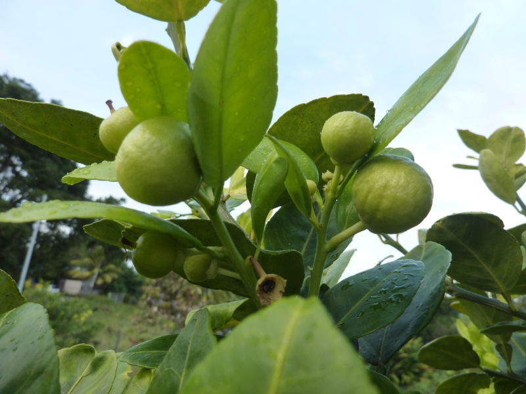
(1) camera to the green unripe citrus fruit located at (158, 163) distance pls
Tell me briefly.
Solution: Roughly 26.3 cm from the viewpoint.
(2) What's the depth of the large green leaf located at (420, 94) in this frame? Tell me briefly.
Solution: That's 30.2 cm.
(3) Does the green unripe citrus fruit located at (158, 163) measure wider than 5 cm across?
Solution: no
